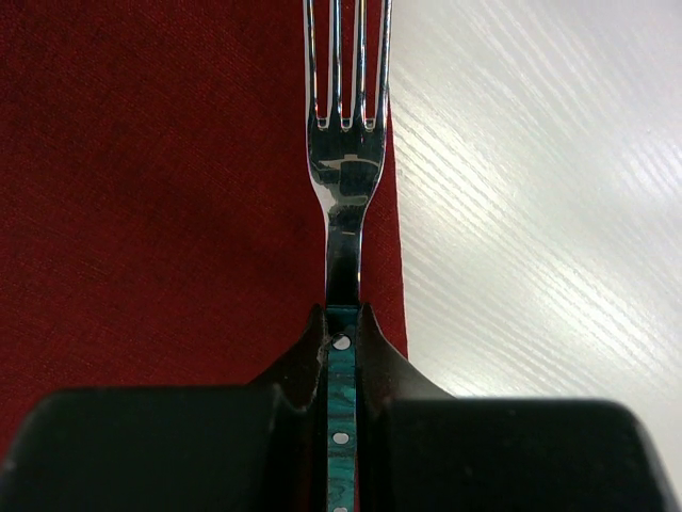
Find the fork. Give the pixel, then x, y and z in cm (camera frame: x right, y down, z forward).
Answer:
[346, 181], at (0.0, -2.4, 13.2)

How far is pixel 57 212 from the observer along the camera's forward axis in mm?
143

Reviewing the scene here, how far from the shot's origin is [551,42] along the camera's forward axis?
0.519 ft

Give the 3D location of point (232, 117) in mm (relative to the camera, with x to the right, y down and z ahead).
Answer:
(-39, -48, 144)

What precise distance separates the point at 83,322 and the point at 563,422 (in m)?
0.171

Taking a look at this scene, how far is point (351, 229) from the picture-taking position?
13.7 centimetres

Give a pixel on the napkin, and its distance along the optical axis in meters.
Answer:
[160, 192], 0.147 meters

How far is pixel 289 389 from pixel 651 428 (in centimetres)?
26.0

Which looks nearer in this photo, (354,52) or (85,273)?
(354,52)

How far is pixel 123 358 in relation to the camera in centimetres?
16.4

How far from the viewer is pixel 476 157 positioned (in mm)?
168

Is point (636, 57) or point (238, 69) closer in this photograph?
point (238, 69)

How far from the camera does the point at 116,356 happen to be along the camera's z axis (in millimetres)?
163

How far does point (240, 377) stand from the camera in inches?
6.92

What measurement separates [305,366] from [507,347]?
0.466 feet

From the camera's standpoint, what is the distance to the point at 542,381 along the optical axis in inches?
8.36

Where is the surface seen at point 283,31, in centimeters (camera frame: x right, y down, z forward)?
(-2.1, -7.5, 13.8)

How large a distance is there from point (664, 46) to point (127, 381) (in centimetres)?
25.6

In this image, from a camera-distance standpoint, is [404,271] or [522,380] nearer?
[404,271]
